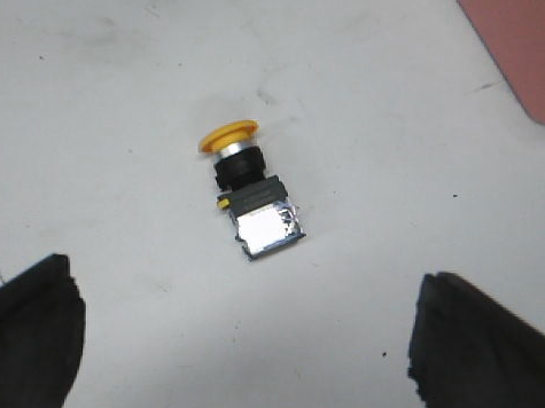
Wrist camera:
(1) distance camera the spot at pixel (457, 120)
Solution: Roughly 14.5in from the viewpoint.
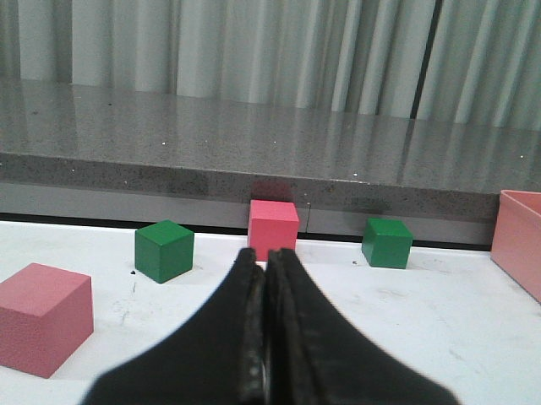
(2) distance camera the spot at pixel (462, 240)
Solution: Roughly 24.9in from the viewpoint.
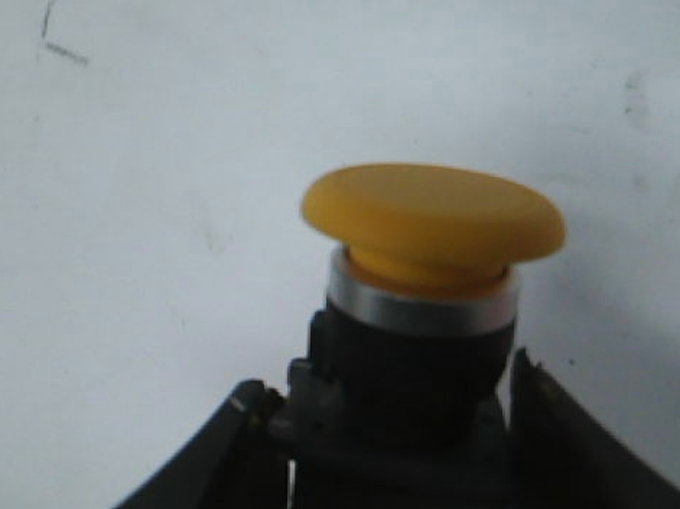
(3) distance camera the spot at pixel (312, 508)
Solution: Roughly 4.0in from the viewpoint.
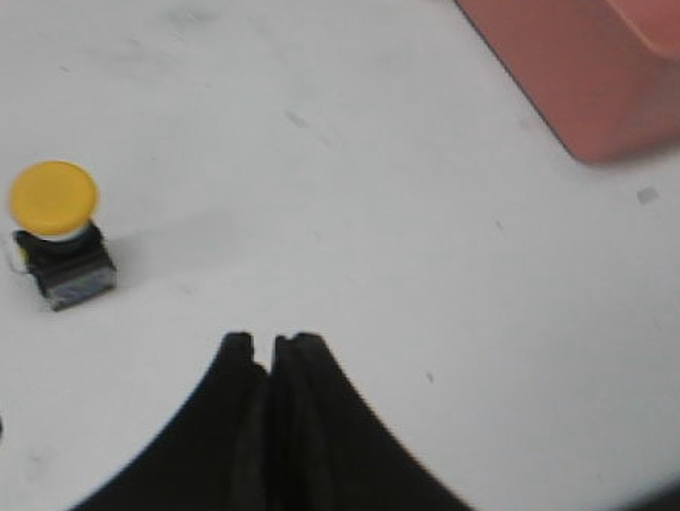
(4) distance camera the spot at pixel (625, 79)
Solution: Roughly 16.4in from the viewpoint.
